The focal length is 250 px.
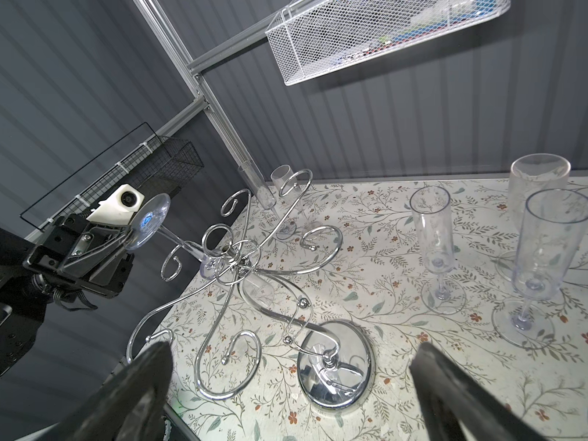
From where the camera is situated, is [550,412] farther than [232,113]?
No

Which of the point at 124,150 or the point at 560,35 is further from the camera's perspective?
the point at 124,150

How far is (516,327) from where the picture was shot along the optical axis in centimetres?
38.7

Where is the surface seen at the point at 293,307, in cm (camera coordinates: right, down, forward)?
(-0.1, 19.4, 59.2)

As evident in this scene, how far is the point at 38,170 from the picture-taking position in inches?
22.45

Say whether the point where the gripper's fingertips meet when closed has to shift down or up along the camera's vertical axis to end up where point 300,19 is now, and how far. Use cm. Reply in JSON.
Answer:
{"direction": "up", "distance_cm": 40.1}

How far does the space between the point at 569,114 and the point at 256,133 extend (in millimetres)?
807

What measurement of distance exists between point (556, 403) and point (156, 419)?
0.48m

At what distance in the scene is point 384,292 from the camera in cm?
52.0

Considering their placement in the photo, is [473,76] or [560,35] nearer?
[560,35]

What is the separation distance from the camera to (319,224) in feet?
2.43

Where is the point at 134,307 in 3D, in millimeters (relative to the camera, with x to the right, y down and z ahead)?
(-488, 249, 757)

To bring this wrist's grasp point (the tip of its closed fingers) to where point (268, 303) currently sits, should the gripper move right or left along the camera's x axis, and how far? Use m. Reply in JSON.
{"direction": "left", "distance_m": 0.063}

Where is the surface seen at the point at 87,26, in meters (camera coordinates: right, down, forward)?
(-0.530, -0.468, 0.621)

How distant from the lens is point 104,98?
0.66 meters

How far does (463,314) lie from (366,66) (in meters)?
0.53

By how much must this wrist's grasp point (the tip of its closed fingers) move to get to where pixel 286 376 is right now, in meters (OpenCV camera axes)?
(-0.013, 0.241, 0.402)

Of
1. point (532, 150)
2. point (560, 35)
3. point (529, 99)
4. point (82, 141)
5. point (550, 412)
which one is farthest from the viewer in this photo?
point (82, 141)

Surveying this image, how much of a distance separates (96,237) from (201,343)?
43.6 centimetres

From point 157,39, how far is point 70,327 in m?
0.81

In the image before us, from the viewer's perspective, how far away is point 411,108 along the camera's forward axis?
0.59 meters

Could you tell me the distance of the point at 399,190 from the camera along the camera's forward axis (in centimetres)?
68.8

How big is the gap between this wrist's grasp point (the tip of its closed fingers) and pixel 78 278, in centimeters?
31.7

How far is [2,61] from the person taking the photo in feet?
1.69

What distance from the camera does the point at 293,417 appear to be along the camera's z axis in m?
0.45

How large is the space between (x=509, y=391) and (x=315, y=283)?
366mm

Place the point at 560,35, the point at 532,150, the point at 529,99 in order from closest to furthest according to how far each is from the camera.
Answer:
1. the point at 560,35
2. the point at 529,99
3. the point at 532,150
